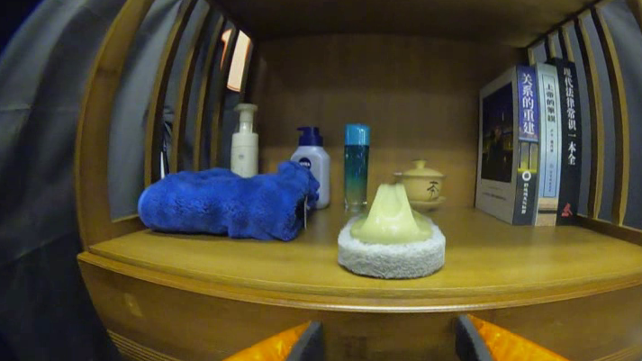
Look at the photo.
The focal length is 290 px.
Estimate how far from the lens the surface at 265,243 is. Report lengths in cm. 26.2cm
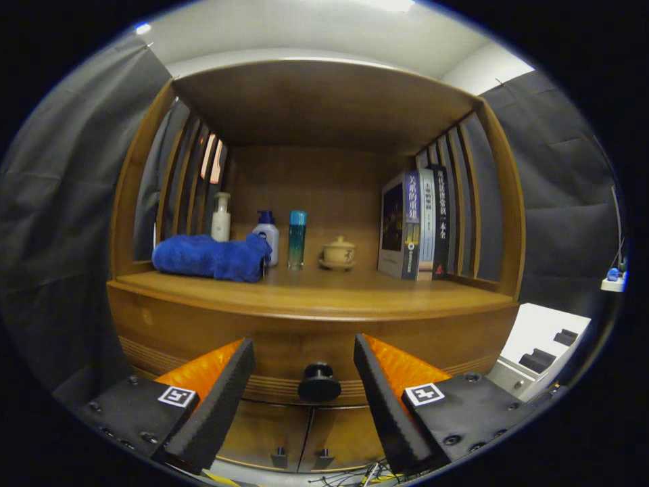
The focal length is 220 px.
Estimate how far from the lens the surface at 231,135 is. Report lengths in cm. 49.0cm
